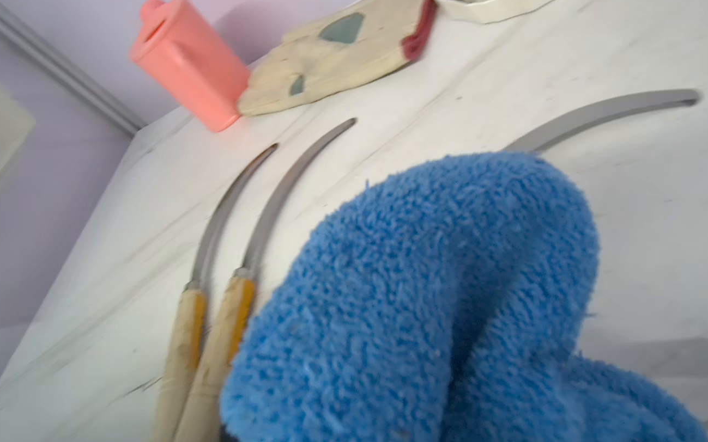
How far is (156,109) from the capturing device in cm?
74.2

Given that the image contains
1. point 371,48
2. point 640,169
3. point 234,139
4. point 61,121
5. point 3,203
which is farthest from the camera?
point 61,121

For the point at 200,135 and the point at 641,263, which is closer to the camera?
the point at 641,263

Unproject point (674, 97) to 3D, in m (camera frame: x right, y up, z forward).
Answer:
(0.162, 0.058, 0.186)

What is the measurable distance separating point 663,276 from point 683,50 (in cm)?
12.6

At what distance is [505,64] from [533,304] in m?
0.235

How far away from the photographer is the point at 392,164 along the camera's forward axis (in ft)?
0.925

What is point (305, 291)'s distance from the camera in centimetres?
6.8

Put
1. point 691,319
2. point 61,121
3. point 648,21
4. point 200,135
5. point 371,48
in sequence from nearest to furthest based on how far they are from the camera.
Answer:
point 691,319, point 648,21, point 371,48, point 200,135, point 61,121

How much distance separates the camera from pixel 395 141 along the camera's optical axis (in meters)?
0.294

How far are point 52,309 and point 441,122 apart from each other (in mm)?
604

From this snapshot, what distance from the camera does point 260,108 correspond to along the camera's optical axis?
1.451 feet

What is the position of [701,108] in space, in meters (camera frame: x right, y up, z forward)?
(0.169, 0.051, 0.179)

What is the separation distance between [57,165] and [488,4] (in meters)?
0.729

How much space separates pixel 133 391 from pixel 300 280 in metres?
0.342

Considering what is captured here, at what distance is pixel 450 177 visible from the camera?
0.266 ft

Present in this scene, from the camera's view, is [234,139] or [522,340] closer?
[522,340]

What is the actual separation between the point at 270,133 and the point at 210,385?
26.8 cm

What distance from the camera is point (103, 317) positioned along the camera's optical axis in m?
0.430

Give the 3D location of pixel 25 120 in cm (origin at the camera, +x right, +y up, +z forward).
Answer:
(-45.3, 12.7, 52.4)

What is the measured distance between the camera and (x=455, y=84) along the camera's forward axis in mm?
288

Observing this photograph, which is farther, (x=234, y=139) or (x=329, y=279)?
(x=234, y=139)

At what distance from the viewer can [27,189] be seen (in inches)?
24.47
